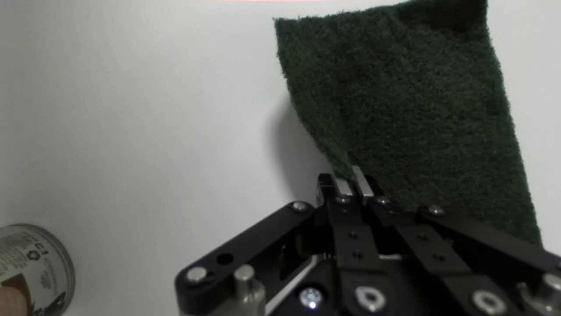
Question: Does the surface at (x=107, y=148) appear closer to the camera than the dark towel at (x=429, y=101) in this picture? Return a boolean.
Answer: False

